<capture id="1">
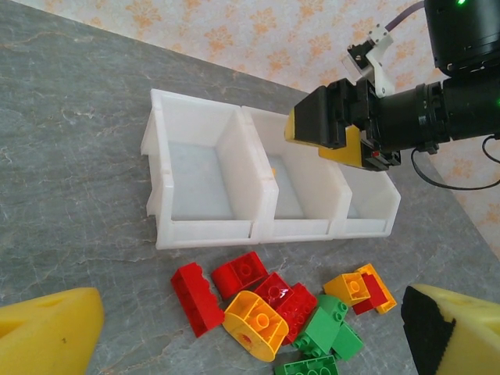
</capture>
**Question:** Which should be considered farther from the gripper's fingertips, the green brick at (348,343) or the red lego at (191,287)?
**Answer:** The green brick

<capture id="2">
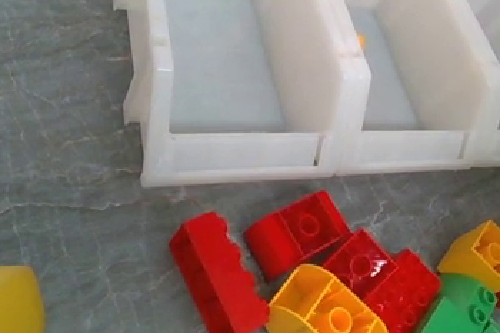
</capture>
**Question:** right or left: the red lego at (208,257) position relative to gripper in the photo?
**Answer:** Left

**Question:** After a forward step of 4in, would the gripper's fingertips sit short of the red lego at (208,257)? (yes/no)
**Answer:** Yes

